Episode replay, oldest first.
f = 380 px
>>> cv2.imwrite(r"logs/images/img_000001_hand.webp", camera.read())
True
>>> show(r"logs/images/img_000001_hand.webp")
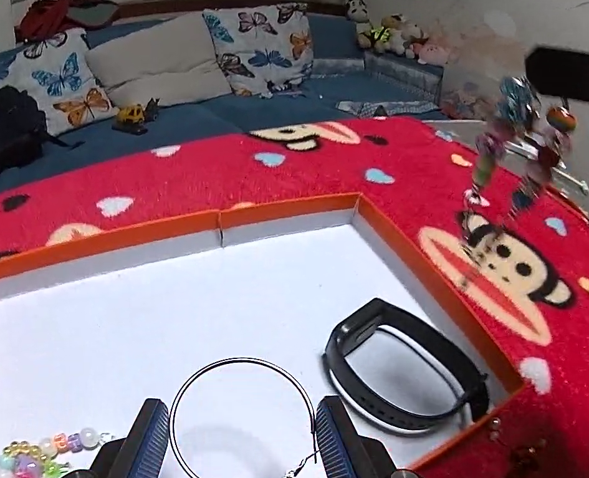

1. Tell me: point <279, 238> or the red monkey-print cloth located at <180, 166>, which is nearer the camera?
point <279, 238>
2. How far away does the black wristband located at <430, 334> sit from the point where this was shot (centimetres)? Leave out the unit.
21.5
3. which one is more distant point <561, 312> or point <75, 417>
point <561, 312>
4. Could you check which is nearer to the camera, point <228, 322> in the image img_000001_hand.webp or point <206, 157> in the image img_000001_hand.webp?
point <228, 322> in the image img_000001_hand.webp
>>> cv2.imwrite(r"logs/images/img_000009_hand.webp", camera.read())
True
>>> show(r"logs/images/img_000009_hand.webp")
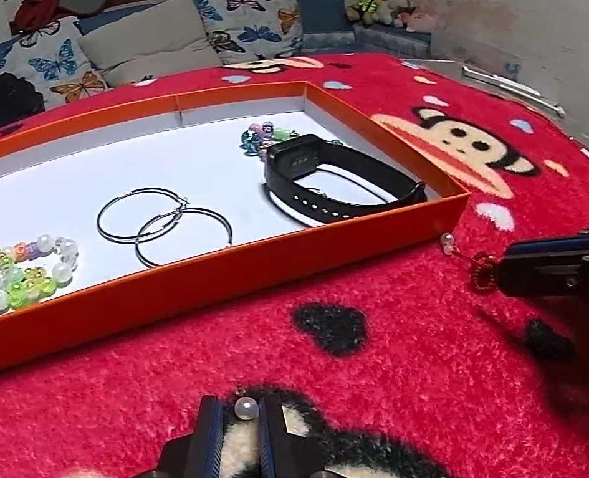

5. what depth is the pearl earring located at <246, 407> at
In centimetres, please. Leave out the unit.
12.3
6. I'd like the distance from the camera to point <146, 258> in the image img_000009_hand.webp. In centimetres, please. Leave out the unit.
17.9
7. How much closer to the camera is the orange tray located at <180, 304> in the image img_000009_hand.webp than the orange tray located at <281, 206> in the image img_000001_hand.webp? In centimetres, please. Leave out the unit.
12.7
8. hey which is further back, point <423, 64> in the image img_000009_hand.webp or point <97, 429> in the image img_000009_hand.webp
point <423, 64> in the image img_000009_hand.webp
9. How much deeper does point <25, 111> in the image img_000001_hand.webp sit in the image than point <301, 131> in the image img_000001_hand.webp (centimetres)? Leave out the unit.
58.0
